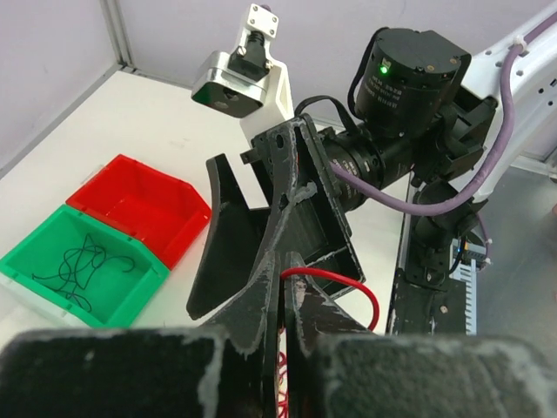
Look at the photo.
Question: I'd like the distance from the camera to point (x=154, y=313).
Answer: 21.5 inches.

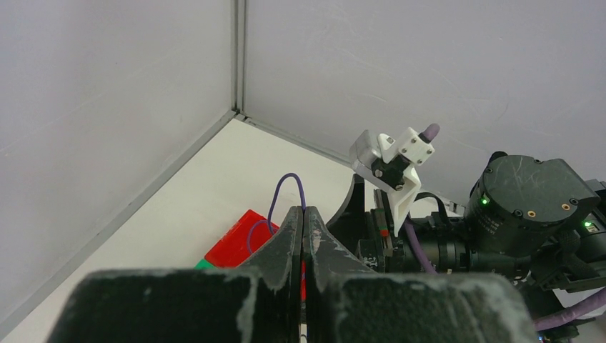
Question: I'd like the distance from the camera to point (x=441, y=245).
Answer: 9.9 inches.

